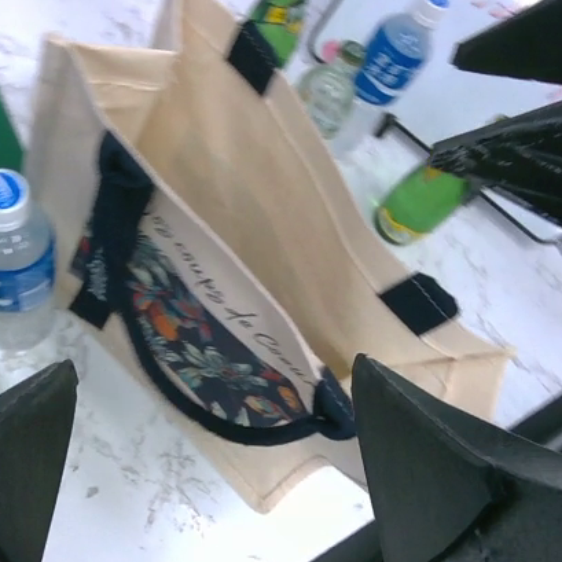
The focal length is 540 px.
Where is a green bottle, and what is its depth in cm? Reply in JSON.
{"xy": [279, 15], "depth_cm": 56.9}
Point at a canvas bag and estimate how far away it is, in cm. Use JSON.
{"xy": [224, 264], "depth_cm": 29.6}
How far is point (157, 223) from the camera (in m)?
0.333
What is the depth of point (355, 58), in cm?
49.7
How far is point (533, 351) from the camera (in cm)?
65.3
